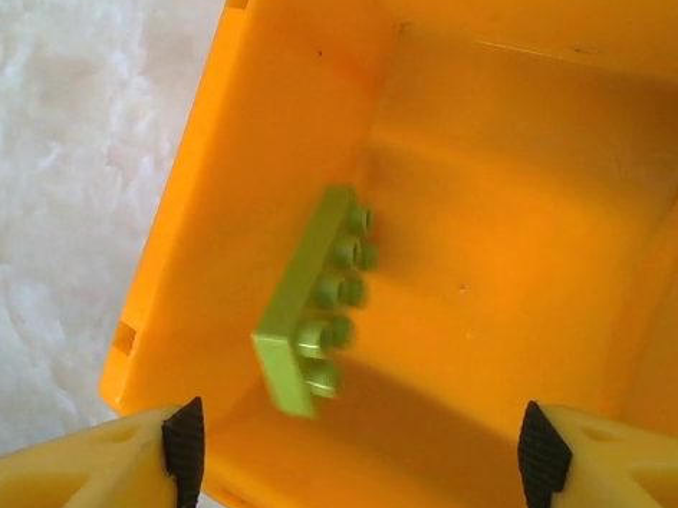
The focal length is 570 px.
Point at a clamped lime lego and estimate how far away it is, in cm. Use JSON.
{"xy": [306, 322], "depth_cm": 14.5}
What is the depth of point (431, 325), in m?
0.187
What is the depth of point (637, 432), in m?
0.078
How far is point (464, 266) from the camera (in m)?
0.184
